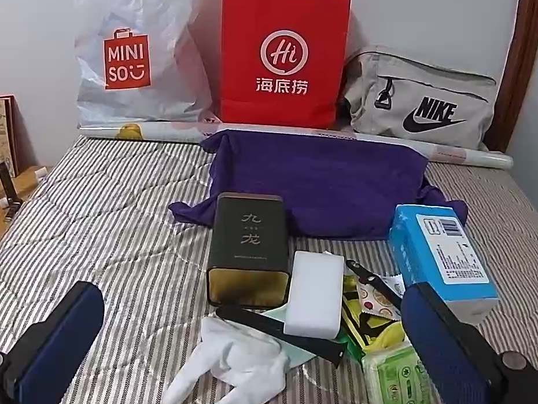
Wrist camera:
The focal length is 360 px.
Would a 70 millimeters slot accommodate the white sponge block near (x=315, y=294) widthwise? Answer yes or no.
yes
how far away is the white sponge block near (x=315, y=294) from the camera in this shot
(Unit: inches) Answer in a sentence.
From where the picture was taken, the white sponge block near (x=315, y=294) is about 12.2 inches away.
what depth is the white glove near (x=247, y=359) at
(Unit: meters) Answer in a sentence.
The white glove near (x=247, y=359) is at a depth of 0.281 meters.
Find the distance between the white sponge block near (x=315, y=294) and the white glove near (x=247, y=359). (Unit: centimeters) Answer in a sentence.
The distance separating the white sponge block near (x=315, y=294) and the white glove near (x=247, y=359) is roughly 8.5 centimeters.
